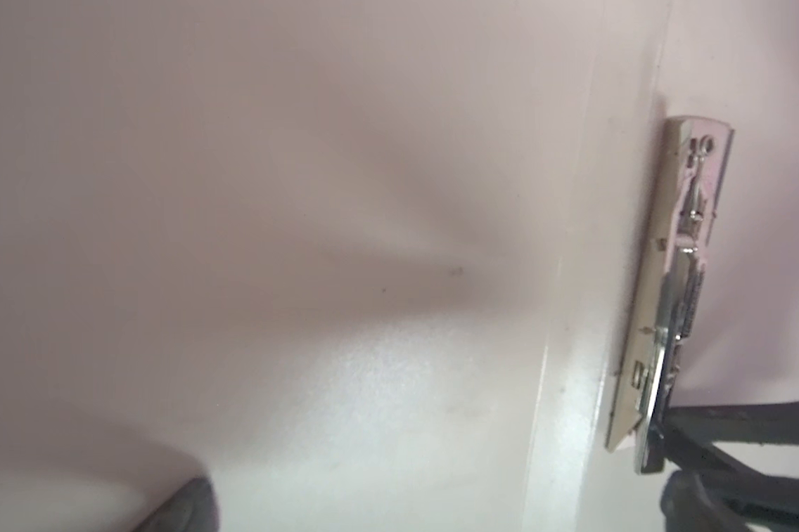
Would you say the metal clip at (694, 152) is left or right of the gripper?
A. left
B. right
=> B.
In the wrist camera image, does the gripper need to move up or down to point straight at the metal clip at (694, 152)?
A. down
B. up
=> B.
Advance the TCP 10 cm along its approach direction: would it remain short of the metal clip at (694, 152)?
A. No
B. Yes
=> A.
